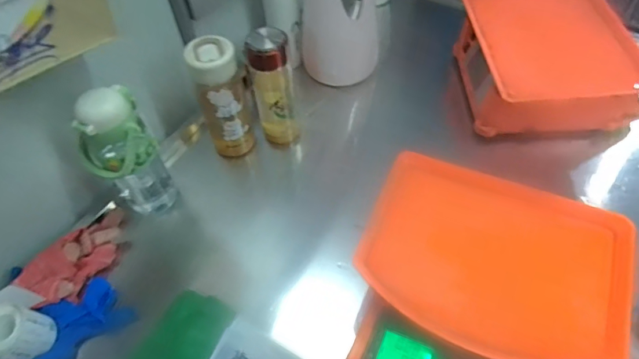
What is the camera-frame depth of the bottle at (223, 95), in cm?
72.4
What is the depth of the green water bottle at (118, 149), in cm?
65.1
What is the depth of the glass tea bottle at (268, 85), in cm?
74.3
